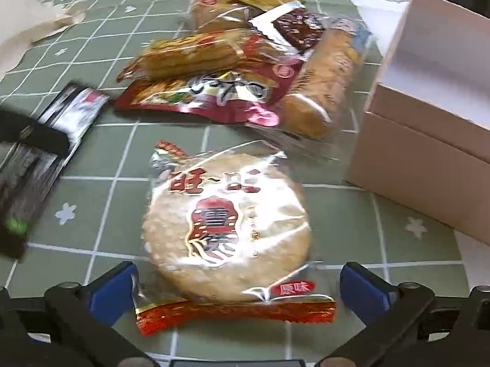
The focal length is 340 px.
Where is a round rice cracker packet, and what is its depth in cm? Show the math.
Location: (226, 227)
Endpoints: (144, 236), (307, 219)
Apparent size = √((307 − 144)² + (236 − 219)²) = 164 px
True size ≈ 6.6 cm
Depth = focal length × true size / apparent size = 340 × 6.6 / 164 = 13.7 cm
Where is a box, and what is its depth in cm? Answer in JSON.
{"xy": [469, 163], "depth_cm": 13.9}
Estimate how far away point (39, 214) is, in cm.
18.3
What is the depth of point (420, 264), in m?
0.158
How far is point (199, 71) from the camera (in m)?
0.237
